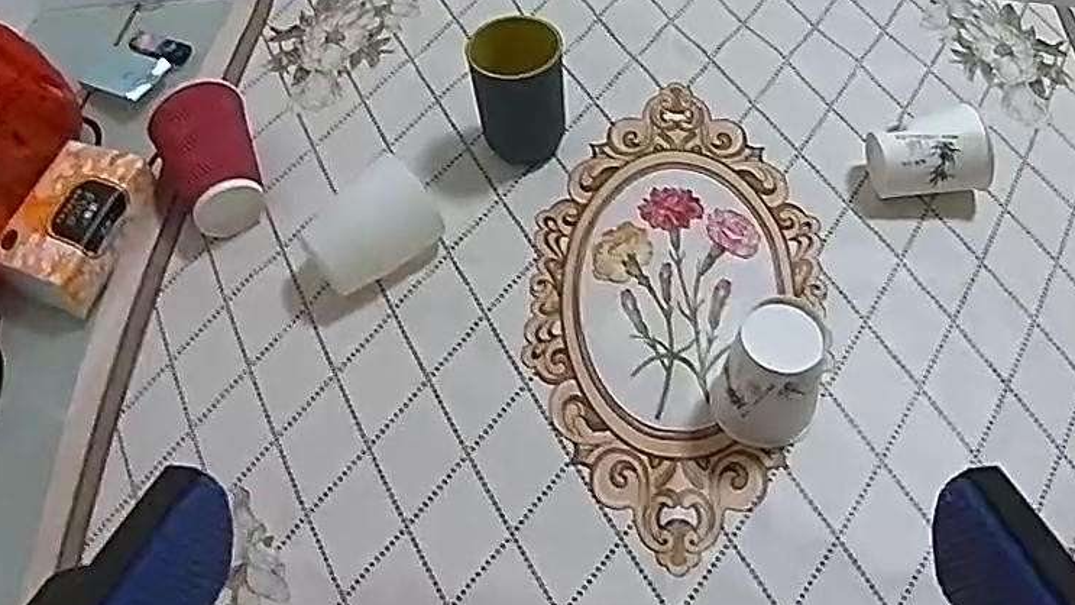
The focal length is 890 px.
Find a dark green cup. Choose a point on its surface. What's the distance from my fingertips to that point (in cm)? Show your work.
Where the fingertips would meet: at (574, 446), depth ≈ 13.1 cm
Dark green cup: at (517, 90), depth ≈ 69.0 cm
Forward = object depth - fingertip depth = 69.0 - 13.1 = 55.9 cm
Right of the fingertips ≈ -4.6 cm
Down from the fingertips ≈ -13.3 cm
Distance = sqrt(forward^2 + right^2 + down^2) = sqrt(55.9^2 + (-4.6)^2 + (-13.3)^2) = 57.6 cm
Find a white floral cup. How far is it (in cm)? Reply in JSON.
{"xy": [770, 391], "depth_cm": 54.7}
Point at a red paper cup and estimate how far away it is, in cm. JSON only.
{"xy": [206, 155], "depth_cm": 70.0}
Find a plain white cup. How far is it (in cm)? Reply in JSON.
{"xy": [372, 225], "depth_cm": 65.8}
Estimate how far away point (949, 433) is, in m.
0.591
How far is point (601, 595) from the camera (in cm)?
53.5
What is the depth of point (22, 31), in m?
0.933
